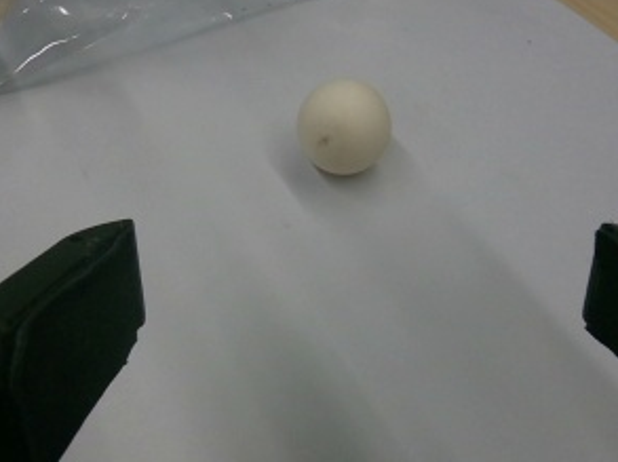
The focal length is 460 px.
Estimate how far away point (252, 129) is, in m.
0.216
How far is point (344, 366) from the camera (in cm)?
15.9
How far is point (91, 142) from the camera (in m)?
0.206
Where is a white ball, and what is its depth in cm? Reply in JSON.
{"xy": [344, 117], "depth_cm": 17.6}
